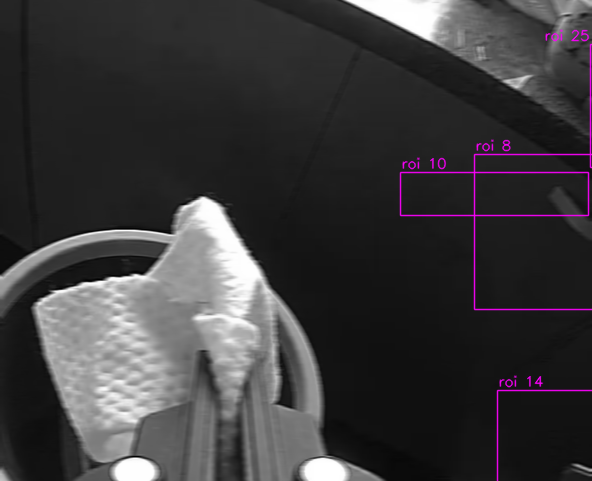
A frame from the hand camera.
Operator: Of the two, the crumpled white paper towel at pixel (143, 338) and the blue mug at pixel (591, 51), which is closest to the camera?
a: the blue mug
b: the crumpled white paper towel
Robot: b
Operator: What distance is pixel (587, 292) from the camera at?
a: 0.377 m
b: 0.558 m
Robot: b
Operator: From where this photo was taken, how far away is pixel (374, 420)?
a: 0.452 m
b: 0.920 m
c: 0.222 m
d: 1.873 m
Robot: b
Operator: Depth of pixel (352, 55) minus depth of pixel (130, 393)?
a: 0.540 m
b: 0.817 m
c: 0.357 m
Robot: c
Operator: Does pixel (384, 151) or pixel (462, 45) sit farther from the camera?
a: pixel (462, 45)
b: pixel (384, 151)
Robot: b
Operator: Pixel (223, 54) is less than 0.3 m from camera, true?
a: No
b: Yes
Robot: a
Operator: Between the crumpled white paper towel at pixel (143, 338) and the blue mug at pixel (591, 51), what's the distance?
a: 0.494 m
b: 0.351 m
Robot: a
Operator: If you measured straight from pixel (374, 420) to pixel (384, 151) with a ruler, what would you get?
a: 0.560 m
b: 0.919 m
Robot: a
